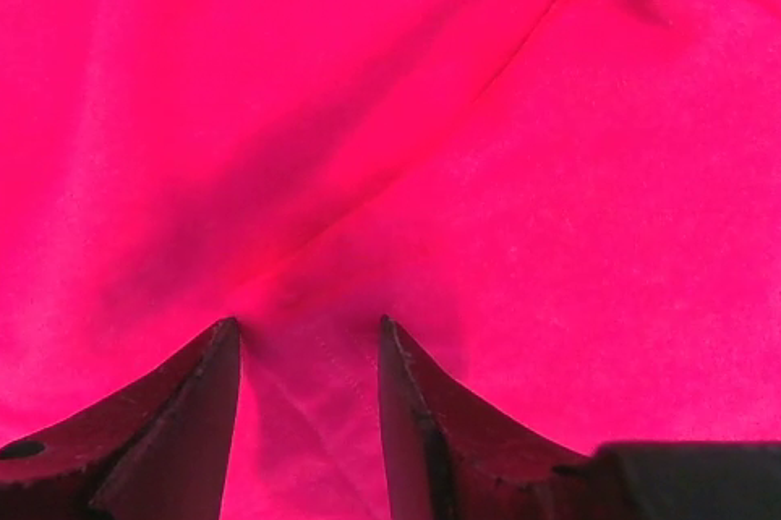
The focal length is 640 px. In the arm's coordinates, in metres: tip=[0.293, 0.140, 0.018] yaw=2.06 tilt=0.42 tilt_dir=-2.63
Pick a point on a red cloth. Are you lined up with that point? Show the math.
Red cloth: pixel (507, 112)
Going straight down, the gripper lands at: (306, 334)
Offset right in the picture ≈ 0.041 m
Offset up in the picture ≈ 0.052 m
Picture right, in the arm's axes = (cos(yaw), sin(yaw)) = (cos(2.06), sin(2.06)) = (-0.470, 0.883)
Picture up, in the arm's axes = (-sin(yaw), cos(yaw)) = (-0.883, -0.470)
Move = offset right × picture right + offset up × picture up = 0.041 × (-0.470, 0.883) + 0.052 × (-0.883, -0.470) = (-0.065, 0.012) m
New position = tip + move = (0.293, 0.140) + (-0.065, 0.012) = (0.228, 0.152) m
Distance to move = √((-0.065)² + 0.012²) = 0.066 m
Lined up (within 0.02 m)? 0.066 ≥ 0.02, so no
